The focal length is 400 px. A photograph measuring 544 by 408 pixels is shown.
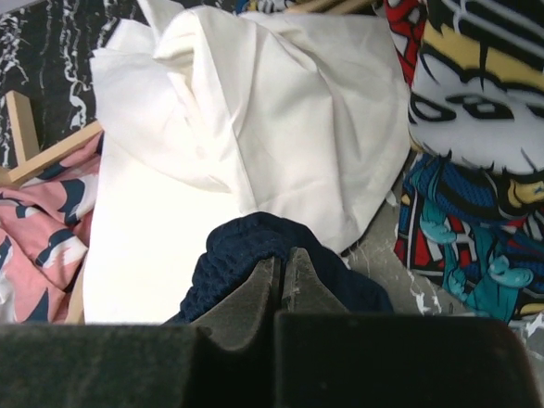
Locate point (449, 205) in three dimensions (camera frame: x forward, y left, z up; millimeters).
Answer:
(245, -113, -1)

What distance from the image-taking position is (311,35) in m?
0.36

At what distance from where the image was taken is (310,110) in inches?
13.23

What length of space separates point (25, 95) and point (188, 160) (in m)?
0.36

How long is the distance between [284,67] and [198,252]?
16.8 centimetres

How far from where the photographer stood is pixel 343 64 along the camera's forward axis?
0.36 m

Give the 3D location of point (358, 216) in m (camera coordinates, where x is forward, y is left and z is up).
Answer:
(0.348, -0.076, -0.011)

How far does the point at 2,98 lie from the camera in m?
0.58

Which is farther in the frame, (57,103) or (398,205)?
(57,103)

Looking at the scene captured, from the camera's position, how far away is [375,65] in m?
0.36

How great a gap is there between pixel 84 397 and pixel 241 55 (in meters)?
0.30

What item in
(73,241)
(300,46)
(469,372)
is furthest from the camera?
(73,241)

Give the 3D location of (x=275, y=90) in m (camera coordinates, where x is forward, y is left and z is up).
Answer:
(0.320, -0.004, 0.090)

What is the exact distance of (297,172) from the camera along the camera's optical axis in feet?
1.09

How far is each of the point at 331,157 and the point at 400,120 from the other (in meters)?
0.09

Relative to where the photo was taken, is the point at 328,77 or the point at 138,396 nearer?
the point at 138,396

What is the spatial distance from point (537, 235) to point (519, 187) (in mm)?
49

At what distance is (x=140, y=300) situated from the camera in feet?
1.18

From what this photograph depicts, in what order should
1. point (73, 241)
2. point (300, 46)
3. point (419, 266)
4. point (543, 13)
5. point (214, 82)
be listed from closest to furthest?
point (543, 13), point (214, 82), point (419, 266), point (300, 46), point (73, 241)

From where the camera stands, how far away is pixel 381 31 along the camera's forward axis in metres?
0.36

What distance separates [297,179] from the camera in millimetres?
334

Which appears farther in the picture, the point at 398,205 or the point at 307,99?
the point at 398,205
